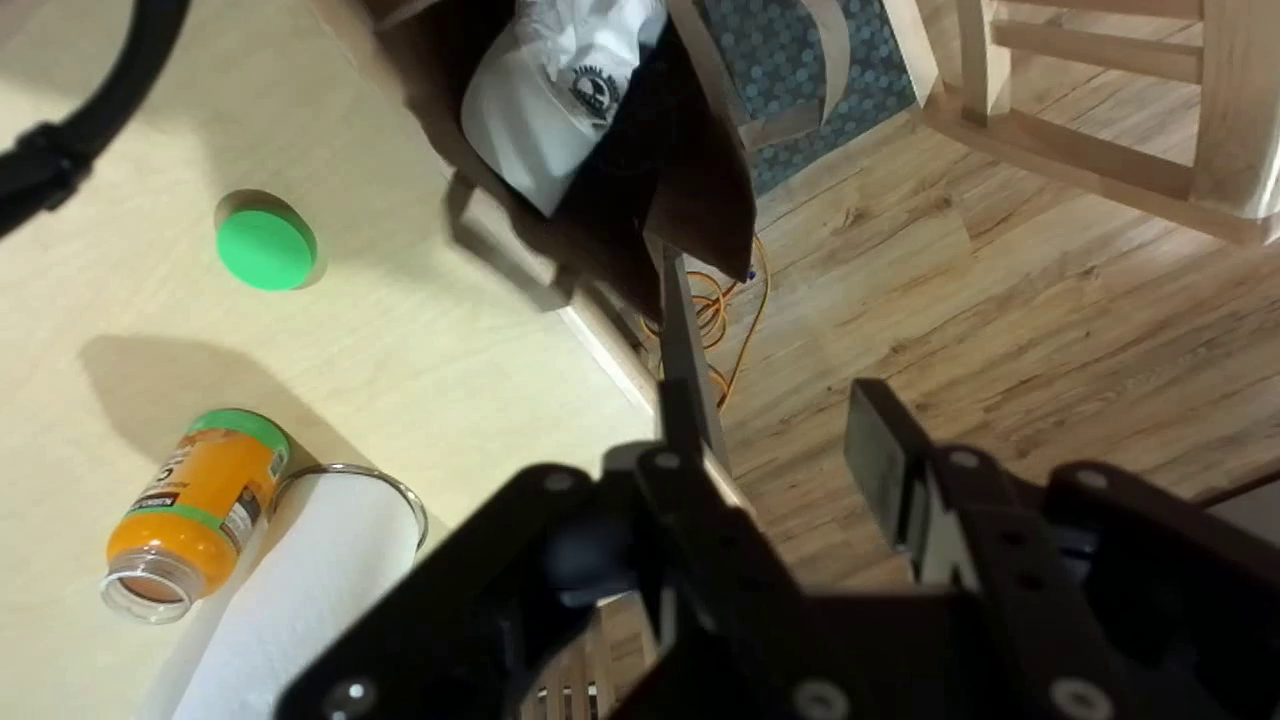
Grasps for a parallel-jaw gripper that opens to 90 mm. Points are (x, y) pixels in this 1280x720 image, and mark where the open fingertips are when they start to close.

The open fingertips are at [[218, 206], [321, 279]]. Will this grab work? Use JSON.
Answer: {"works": true}

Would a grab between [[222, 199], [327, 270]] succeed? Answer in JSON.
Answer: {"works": true}

